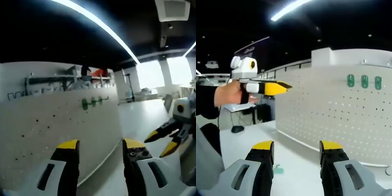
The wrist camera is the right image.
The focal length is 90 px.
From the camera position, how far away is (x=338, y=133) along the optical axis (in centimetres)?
27.6

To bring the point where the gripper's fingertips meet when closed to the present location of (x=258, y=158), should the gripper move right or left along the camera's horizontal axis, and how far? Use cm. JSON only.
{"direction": "left", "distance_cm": 5.0}

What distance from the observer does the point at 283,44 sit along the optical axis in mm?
2669

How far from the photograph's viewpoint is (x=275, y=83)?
0.652 feet

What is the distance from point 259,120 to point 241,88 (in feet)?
8.91

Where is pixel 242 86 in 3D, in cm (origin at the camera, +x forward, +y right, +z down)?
(20.6, -14.2, -3.3)

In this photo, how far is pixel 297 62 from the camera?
3863 millimetres

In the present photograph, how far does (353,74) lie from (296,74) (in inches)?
10.17

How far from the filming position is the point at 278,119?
0.52m

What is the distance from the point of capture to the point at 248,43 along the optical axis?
222.9 cm

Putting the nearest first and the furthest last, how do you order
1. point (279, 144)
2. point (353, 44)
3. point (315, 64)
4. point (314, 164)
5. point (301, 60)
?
point (314, 164) → point (279, 144) → point (353, 44) → point (315, 64) → point (301, 60)

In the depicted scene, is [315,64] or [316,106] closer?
[316,106]

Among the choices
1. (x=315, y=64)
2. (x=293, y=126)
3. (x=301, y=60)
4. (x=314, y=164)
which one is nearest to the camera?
(x=314, y=164)

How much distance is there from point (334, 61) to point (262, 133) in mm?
2886

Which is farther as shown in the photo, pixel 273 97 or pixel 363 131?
pixel 273 97

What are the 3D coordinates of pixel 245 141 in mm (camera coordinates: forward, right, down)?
(366, -260, 225)

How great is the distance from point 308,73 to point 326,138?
28.5 cm

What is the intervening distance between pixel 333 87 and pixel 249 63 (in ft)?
0.95

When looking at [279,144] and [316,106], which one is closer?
[316,106]

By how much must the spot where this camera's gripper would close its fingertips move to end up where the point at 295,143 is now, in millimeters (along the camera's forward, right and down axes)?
(275, -9, 173)

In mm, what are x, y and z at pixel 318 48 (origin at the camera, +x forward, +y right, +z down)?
(2575, 844, -1758)

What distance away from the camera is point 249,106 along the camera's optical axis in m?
0.73

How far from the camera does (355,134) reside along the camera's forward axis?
8.99 inches

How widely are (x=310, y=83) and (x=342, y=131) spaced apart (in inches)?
9.14

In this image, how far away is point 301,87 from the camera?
1.291 ft

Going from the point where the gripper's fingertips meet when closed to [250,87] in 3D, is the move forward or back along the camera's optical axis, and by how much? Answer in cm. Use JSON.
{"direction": "forward", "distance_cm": 6.5}

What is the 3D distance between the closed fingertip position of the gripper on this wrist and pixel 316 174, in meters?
0.21
